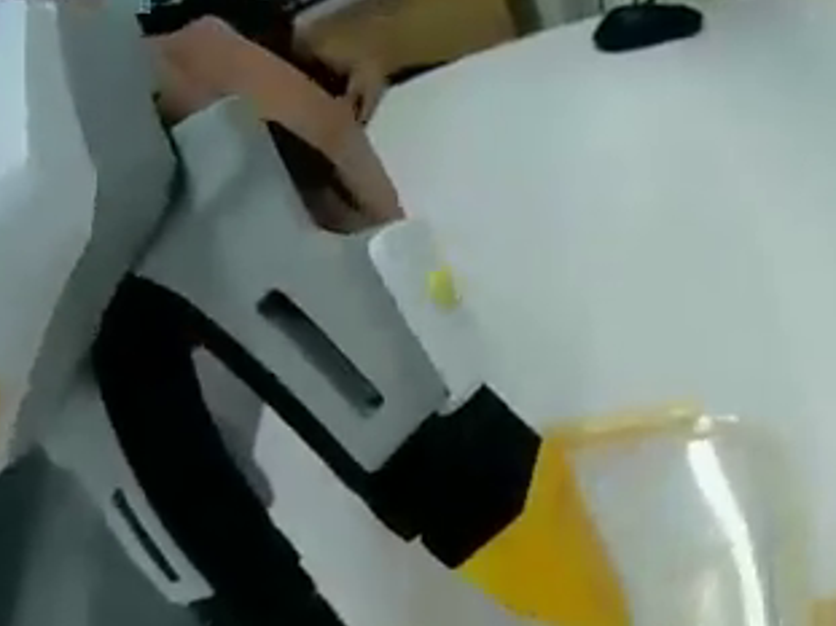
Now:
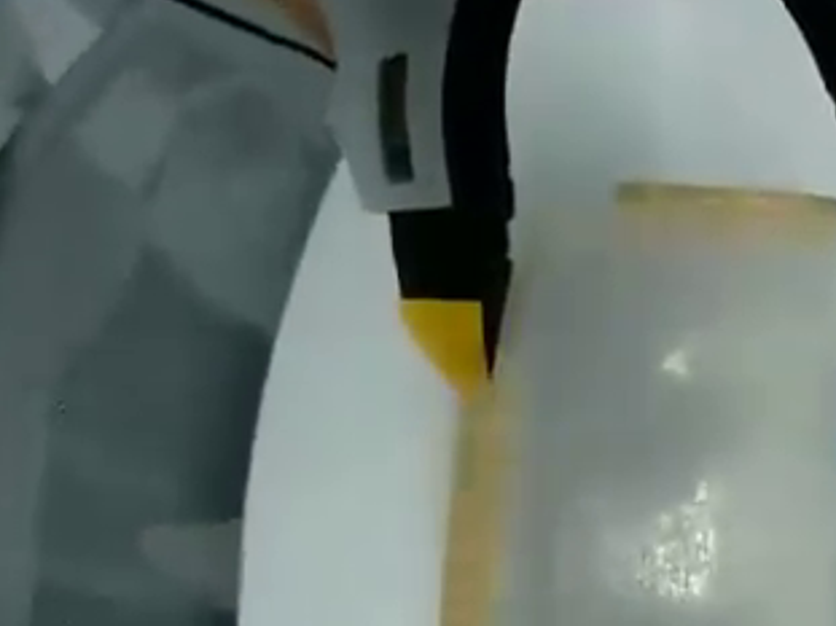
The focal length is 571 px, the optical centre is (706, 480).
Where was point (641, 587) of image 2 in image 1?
hidden
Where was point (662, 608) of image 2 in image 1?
hidden
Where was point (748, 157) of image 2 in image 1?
[566, 226]
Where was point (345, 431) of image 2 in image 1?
[299, 487]
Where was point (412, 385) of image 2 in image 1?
hidden
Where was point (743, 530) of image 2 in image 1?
hidden
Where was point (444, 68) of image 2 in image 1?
moved
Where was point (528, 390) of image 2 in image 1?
hidden
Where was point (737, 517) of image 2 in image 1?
hidden
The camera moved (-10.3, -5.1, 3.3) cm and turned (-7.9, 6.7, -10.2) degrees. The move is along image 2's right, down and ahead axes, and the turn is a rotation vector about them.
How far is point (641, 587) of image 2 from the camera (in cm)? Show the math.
Match in image 1: hidden, so can't triangulate
Estimated depth ≈ 16.2 cm
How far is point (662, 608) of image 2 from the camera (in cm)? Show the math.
Match in image 1: hidden, so can't triangulate
Estimated depth ≈ 16.1 cm
